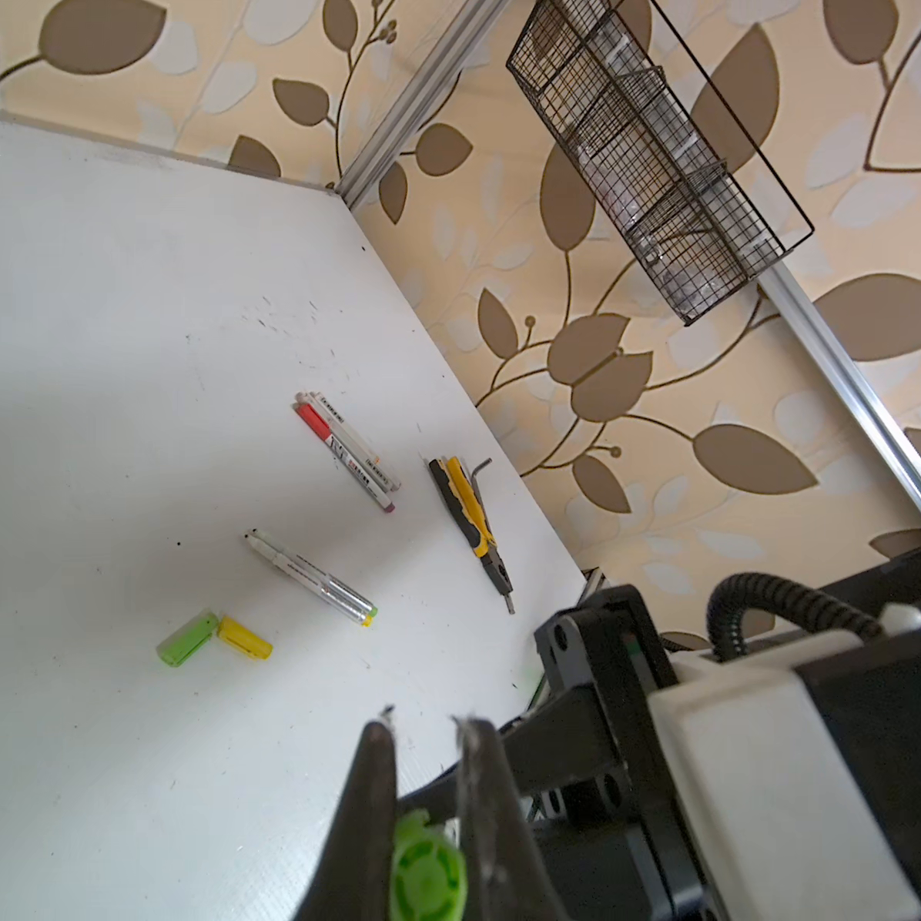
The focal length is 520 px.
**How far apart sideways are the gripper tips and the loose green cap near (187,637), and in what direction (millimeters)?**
159 mm left

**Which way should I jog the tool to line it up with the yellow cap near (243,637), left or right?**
left

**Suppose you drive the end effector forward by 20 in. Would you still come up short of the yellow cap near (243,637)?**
no

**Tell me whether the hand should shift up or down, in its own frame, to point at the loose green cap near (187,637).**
down

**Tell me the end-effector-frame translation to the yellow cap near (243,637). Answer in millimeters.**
131 mm left / 185 mm down / 217 mm forward

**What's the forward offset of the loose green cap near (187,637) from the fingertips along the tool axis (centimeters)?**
19.8 cm

